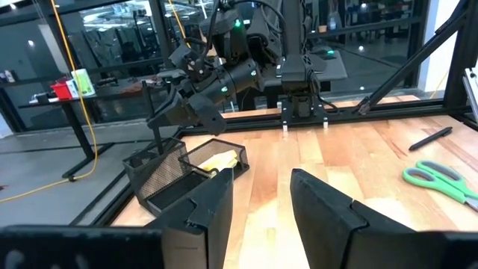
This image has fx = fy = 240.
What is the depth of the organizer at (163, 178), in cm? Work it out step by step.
Actual size ≈ 11.0 cm
Opposite edges: (134, 192), (186, 156)
Size in the image = sqrt((186 - 134)^2 + (192 - 156)^2) = 63 px
Depth = focal length * actual size / size in the image = 240 * 11.0 / 63 = 41.9 cm
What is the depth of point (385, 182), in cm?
41.1
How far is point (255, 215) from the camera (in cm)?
38.9
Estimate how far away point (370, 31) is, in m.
3.24
